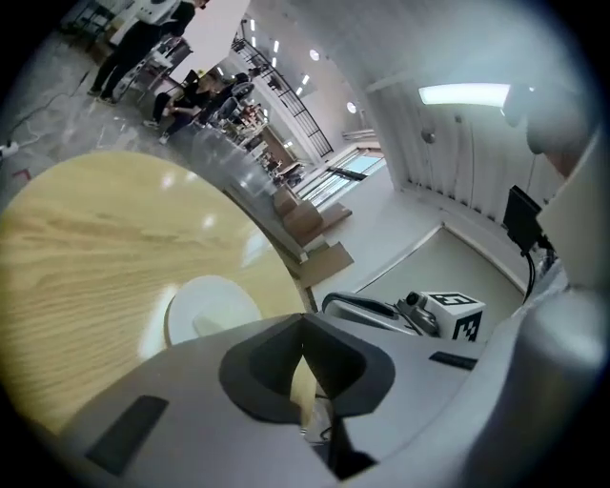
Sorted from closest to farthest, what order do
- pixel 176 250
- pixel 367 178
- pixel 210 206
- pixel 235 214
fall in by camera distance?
pixel 176 250
pixel 210 206
pixel 235 214
pixel 367 178

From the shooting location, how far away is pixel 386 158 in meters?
2.223

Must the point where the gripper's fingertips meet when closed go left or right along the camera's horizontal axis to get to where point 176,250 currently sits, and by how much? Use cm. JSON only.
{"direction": "left", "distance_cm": 19.7}

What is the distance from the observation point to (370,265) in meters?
2.148

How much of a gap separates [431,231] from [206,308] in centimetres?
274.9

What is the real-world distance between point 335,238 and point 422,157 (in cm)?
213.9

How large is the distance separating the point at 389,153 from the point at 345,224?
1.586 meters

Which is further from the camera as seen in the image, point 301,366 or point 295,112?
point 295,112

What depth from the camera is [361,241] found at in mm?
2461

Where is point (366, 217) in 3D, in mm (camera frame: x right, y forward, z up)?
(1284, 2681, 542)

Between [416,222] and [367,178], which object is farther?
[367,178]

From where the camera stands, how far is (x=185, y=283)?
165 mm

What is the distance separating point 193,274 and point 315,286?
2.429 m

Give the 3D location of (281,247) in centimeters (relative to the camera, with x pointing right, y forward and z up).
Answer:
(-33.9, 244.1, -3.8)

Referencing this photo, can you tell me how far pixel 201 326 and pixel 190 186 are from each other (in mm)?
308

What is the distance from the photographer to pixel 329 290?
7.590 ft

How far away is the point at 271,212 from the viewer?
104.59 inches

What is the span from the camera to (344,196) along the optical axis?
3431 millimetres

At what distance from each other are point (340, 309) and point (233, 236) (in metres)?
0.299

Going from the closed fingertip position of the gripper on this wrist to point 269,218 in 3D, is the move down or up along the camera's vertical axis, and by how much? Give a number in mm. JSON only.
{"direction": "up", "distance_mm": 503}

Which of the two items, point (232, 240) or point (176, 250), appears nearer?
point (176, 250)

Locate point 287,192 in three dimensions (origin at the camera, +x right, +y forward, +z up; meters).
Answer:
(-0.323, 3.178, 1.219)

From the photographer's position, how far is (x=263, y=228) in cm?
218.2

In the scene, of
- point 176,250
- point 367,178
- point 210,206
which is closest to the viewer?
point 176,250

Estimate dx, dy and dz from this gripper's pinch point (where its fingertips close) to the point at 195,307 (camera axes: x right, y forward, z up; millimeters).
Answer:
(-150, 49, -30)

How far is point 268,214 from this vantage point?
2406 mm

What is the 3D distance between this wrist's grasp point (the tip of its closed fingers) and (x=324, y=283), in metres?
2.425
